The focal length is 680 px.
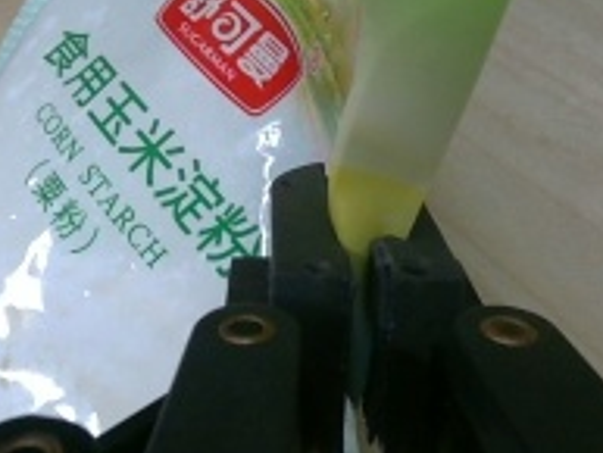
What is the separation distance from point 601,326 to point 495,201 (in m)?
0.04

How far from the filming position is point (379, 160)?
3.58 inches

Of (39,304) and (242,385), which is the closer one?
(242,385)

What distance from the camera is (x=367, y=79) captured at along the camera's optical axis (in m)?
0.09

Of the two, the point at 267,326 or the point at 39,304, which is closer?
the point at 267,326

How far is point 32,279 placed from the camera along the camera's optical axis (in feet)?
0.49

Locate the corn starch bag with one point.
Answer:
(85,195)

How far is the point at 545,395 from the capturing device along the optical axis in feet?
0.21

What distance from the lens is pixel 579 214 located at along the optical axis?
0.15 m

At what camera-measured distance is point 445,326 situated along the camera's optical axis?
0.261 ft

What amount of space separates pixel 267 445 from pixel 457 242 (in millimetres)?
111

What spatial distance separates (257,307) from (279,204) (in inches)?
0.93

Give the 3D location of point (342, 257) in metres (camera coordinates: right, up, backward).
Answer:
(0.005, -0.004, -0.084)

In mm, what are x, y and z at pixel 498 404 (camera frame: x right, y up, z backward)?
(17, -16, -62)

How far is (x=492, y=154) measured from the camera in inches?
6.43

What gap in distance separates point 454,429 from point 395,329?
0.041 ft

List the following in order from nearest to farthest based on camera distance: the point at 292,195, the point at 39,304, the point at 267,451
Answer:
1. the point at 267,451
2. the point at 292,195
3. the point at 39,304

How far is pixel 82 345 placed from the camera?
13.8 cm
